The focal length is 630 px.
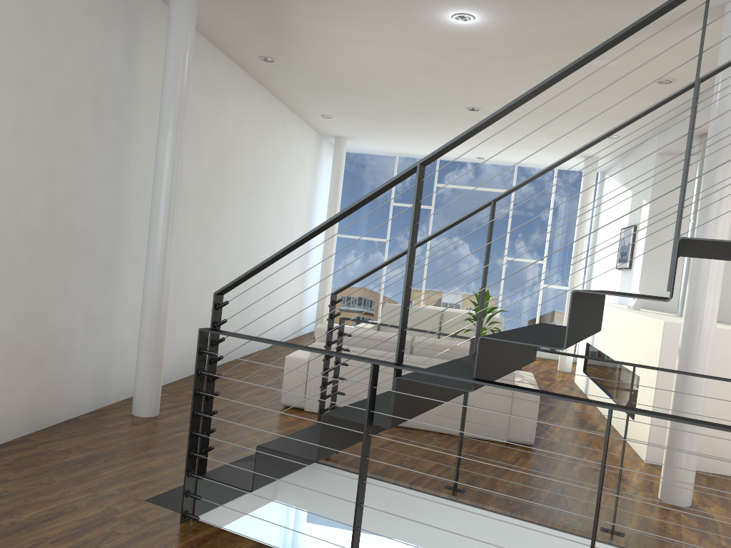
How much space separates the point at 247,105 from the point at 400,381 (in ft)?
12.6

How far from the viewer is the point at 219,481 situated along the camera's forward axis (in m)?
2.28

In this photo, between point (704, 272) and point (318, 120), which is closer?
point (704, 272)

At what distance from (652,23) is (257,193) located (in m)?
3.45

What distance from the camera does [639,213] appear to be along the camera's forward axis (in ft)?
19.2

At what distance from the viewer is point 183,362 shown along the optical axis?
460 cm

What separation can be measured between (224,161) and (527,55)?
7.72 ft

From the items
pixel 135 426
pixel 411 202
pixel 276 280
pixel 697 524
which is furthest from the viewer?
pixel 411 202

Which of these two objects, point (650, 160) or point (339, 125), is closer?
point (650, 160)

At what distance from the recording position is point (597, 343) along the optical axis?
5.54 meters

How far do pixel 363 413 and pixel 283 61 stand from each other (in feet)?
11.1

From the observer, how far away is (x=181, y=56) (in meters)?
3.45

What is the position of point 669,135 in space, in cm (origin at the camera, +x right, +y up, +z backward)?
(249, 126, -517)

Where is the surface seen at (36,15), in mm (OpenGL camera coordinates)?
(-1444, 1209, -2779)

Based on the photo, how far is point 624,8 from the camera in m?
3.17

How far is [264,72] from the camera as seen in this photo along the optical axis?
505 centimetres

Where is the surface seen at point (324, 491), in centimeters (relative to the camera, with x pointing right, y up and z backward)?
(-20, -100, -314)

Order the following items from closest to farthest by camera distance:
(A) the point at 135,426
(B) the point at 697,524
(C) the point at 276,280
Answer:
1. (B) the point at 697,524
2. (A) the point at 135,426
3. (C) the point at 276,280

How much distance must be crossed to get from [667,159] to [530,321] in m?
3.12

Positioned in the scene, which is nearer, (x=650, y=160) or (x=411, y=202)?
(x=650, y=160)

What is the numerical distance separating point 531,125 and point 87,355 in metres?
4.32

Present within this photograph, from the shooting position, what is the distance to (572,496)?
302cm

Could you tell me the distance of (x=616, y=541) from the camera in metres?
2.55
